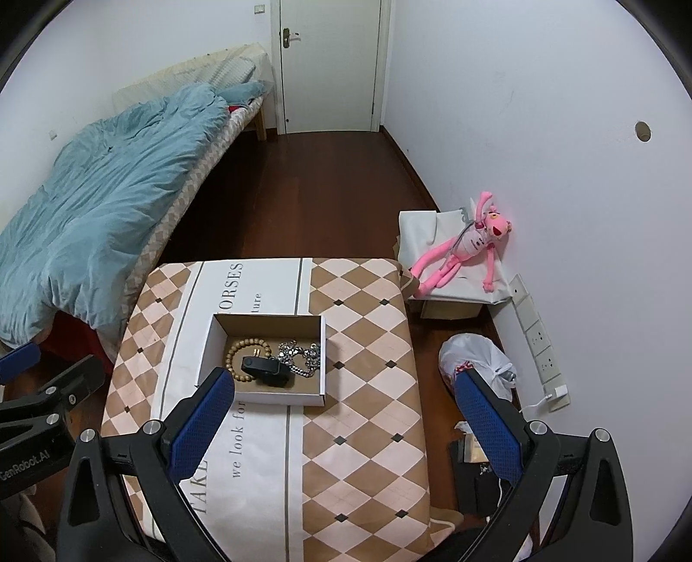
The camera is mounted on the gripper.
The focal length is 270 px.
Query: How far away does pixel (179, 417) sit from the point where this was shot in centimetres?
Result: around 7.1 centimeters
Query: how far is pixel (459, 484) from pixel (183, 381) in real life
Give it in centimetres.
Result: around 80.0 centimeters
Query: is pixel (391, 295) behind pixel (183, 381) depth-wise
Result: yep
Query: Of pixel (550, 169) and pixel (459, 484), is the latter farther from the camera?
Result: yep
